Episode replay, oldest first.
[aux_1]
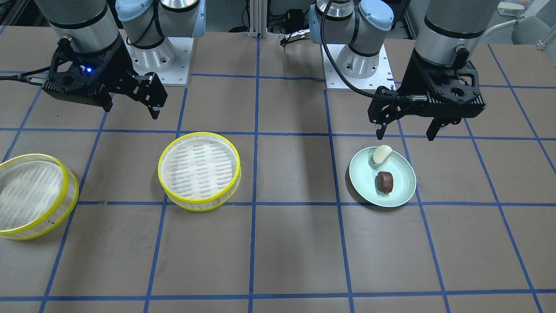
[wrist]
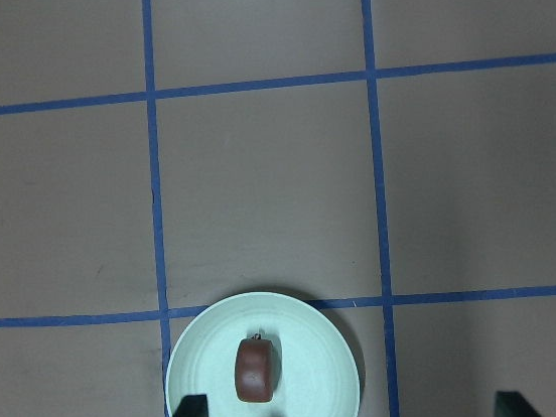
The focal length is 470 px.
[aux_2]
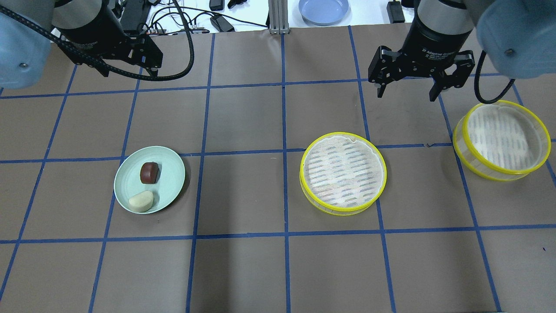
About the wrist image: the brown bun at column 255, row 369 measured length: 6.3 cm
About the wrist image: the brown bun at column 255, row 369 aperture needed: 3.6 cm
